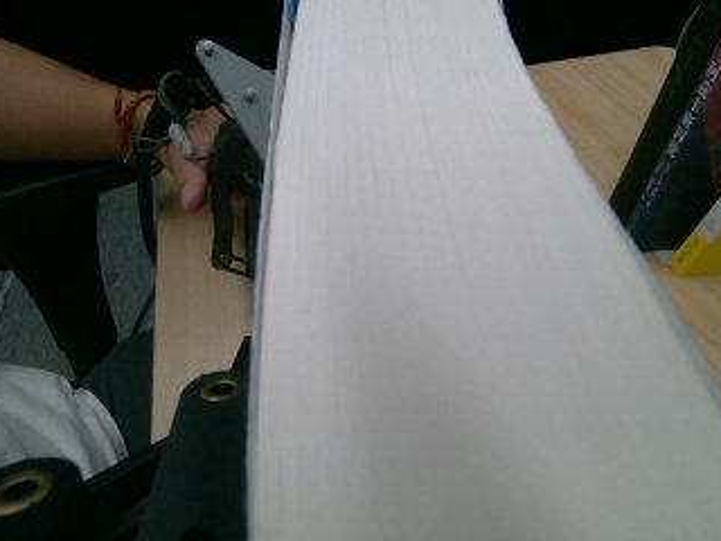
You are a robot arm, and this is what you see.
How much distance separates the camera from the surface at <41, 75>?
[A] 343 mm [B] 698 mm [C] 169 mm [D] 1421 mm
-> [A]
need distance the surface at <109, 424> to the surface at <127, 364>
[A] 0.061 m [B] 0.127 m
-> [A]
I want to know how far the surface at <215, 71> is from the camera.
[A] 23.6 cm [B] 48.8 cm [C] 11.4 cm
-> [A]
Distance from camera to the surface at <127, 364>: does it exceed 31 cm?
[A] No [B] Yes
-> [B]
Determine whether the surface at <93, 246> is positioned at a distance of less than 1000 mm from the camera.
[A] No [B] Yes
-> [B]
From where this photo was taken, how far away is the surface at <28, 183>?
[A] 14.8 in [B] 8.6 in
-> [A]
